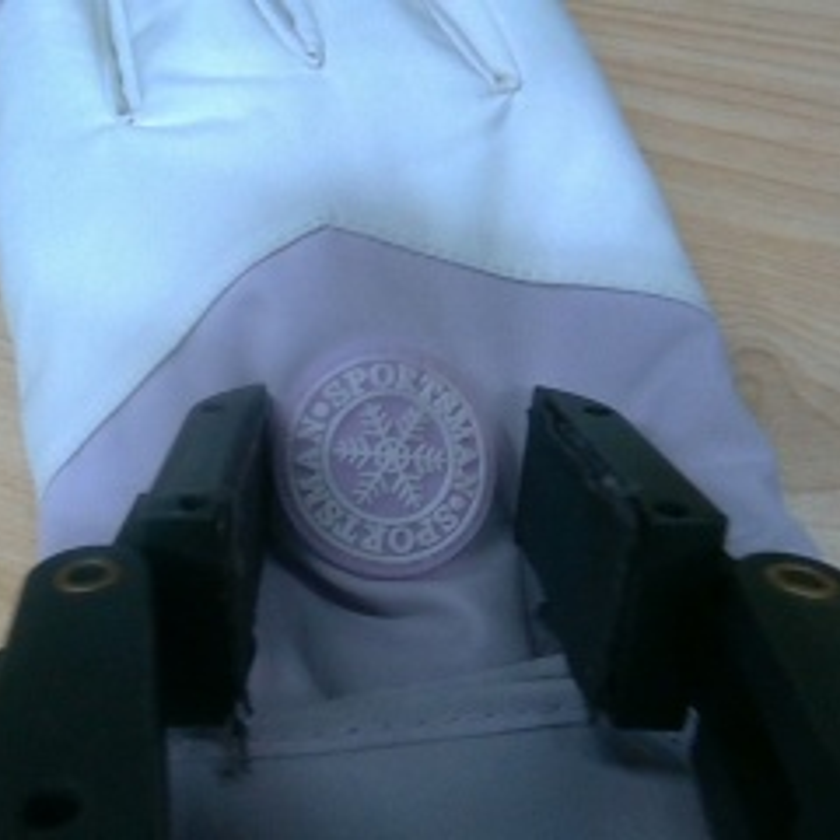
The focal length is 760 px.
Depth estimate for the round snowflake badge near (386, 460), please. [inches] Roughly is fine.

4 in or so.

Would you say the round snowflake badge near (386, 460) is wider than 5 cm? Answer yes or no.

No

